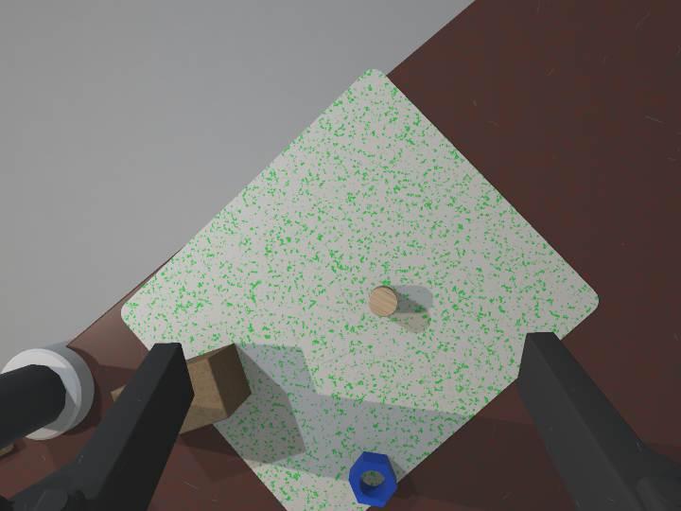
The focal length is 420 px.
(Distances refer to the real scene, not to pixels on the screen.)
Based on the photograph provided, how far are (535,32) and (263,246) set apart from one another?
0.326 meters

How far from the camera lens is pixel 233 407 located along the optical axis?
0.366 meters

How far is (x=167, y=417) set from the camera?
0.340 feet

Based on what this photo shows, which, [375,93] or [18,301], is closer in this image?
[375,93]

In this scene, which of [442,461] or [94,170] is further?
[94,170]

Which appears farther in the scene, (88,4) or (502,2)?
(88,4)

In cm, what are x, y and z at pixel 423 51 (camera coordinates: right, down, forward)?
(7.9, -19.4, 40.4)

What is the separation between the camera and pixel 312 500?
16.14 inches

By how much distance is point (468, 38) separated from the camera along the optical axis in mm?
401

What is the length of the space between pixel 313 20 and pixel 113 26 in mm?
658

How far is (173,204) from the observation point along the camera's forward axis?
1.356 m

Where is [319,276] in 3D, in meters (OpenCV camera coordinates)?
(-0.021, 0.021, 0.411)

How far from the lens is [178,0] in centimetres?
135.9

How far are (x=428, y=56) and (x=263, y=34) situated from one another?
1105mm

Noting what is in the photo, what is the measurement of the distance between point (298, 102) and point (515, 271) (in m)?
1.088

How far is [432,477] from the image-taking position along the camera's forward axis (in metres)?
0.401

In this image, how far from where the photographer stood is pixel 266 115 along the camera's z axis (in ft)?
4.362
